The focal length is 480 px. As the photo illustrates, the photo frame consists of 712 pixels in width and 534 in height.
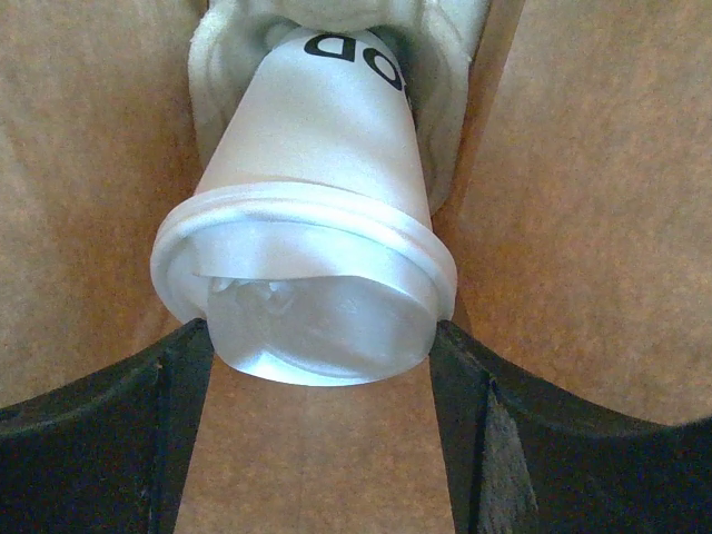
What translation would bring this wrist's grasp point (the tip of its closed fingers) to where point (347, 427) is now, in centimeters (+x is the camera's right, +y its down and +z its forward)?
(0.8, 3.9, 2.6)

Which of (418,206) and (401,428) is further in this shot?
(401,428)

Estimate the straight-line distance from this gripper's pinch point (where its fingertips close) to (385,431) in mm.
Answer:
54

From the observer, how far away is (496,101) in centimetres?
17.0

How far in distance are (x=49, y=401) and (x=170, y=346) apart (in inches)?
1.34

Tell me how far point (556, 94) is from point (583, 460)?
114 mm

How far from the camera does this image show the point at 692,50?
0.096 m

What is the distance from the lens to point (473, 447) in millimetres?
100

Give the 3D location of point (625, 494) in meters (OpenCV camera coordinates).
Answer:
(0.030, 0.025, 0.053)

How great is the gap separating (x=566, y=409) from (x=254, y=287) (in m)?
0.082

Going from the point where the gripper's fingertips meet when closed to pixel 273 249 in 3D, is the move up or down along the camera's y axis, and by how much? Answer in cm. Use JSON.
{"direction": "up", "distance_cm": 2.3}

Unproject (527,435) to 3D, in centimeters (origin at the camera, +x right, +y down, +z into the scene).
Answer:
(2.6, 2.5, 7.2)

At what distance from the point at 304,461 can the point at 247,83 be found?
148 millimetres

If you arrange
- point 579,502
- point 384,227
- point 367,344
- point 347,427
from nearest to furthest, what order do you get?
1. point 579,502
2. point 384,227
3. point 367,344
4. point 347,427

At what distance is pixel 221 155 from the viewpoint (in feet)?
0.462

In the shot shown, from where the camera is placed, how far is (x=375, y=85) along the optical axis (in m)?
0.172

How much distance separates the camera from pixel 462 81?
0.600ft

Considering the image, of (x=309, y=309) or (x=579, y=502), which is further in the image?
(x=309, y=309)

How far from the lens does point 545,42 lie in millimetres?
143

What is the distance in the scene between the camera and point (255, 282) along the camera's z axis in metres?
0.126

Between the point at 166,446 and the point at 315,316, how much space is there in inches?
2.00

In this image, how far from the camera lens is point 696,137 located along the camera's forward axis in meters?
0.095

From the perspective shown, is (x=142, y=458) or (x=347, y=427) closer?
(x=142, y=458)

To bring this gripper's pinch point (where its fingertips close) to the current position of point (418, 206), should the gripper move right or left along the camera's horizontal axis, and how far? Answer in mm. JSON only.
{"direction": "right", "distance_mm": 30}

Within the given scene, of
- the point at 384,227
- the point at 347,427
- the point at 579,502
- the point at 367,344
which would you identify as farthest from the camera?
the point at 347,427

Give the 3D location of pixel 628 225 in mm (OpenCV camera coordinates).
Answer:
(64, -10, 114)

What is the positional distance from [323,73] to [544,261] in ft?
0.317
